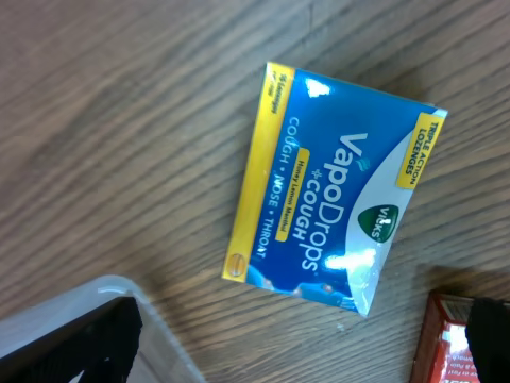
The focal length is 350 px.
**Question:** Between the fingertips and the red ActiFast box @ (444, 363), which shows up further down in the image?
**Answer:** the red ActiFast box @ (444, 363)

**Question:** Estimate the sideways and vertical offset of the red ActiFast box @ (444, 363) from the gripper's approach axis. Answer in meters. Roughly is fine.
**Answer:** 0.08 m right, then 0.09 m down

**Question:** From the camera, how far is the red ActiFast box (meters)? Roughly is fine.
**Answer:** 0.18 m

